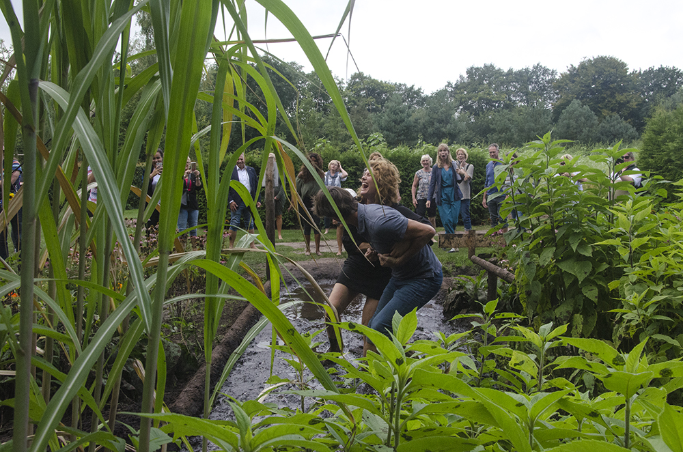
1. What distance is the blue trousers at pixel (403, 299) from the camera at? Roughly is fine.
416 centimeters
2. Find which of the spot at (33, 44) and the woman with curly blonde hair at pixel (357, 261) lies farther from the camera.
the woman with curly blonde hair at pixel (357, 261)
3. Check whether the distance from the camera to the spot at (532, 274) exceeds 800 centimeters.
no
4. Give the depth of the spot at (87, 39) relative to the camera. Roughly is fine.
185 centimeters
5. What's the depth of the spot at (393, 235) in this frame? Roughly is fine.
410 centimeters
